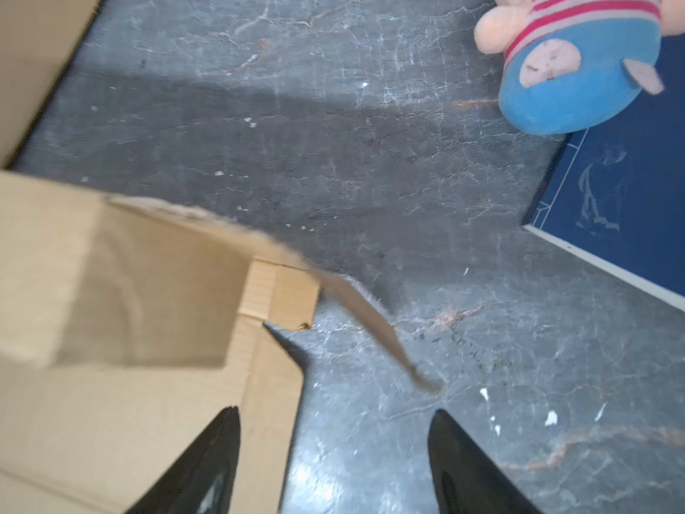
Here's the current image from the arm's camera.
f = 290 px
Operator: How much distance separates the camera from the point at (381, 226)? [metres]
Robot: Around 0.240 metres
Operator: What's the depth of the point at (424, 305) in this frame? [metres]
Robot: Around 0.229 metres
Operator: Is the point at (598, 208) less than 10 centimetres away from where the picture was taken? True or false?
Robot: False
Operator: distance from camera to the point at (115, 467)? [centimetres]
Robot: Around 23.1 centimetres
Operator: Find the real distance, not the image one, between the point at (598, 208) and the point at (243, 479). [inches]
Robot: Around 13.0 inches
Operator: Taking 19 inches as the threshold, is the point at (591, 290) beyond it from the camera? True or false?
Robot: False
